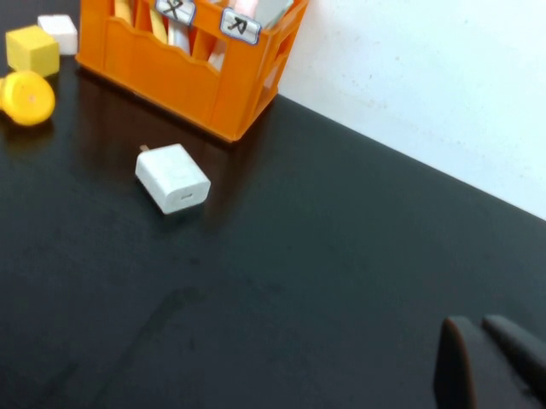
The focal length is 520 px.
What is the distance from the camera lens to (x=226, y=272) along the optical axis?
444 mm

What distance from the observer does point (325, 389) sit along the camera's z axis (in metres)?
0.400

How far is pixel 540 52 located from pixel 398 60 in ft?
0.471

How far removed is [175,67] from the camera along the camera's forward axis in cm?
52.2

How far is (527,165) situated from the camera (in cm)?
62.4

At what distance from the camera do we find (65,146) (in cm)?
48.2

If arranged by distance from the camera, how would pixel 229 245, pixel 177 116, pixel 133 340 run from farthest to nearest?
pixel 177 116, pixel 229 245, pixel 133 340

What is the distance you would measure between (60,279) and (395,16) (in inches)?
16.79

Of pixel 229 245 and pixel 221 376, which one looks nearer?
pixel 221 376

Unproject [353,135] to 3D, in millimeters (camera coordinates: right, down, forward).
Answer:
(103, -101, 649)

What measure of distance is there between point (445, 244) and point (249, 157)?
232mm

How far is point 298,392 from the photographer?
39.1cm

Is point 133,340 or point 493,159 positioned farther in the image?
point 493,159

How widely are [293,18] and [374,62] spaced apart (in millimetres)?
122

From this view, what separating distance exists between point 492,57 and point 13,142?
0.487 m

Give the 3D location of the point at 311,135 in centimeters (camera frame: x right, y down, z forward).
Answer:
(4.9, -9.6, 61.9)

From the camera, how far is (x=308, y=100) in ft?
2.141

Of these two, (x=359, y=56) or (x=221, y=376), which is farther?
(x=359, y=56)

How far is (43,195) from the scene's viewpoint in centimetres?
43.8

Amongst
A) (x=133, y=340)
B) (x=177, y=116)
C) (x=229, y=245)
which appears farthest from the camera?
(x=177, y=116)

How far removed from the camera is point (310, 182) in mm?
561

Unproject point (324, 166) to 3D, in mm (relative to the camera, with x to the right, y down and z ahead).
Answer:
(61, -56, 587)

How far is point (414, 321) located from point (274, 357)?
14.7cm
